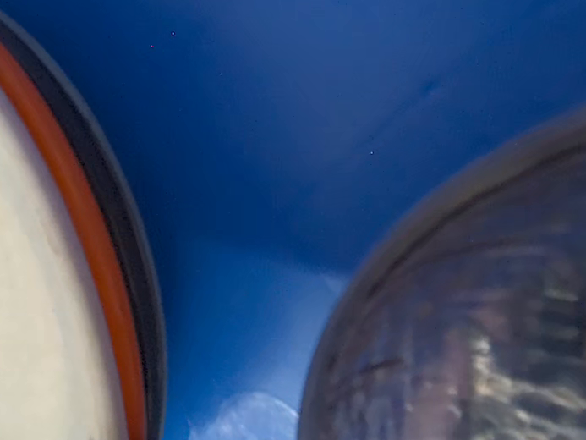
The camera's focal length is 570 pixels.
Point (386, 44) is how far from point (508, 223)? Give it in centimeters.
~3.5 cm

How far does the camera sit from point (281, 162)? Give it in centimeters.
Maybe 11.4 cm.

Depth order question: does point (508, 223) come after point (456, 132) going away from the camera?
No.

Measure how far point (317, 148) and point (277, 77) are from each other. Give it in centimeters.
The distance is about 1.4 cm.

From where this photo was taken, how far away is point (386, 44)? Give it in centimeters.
10.1 cm.

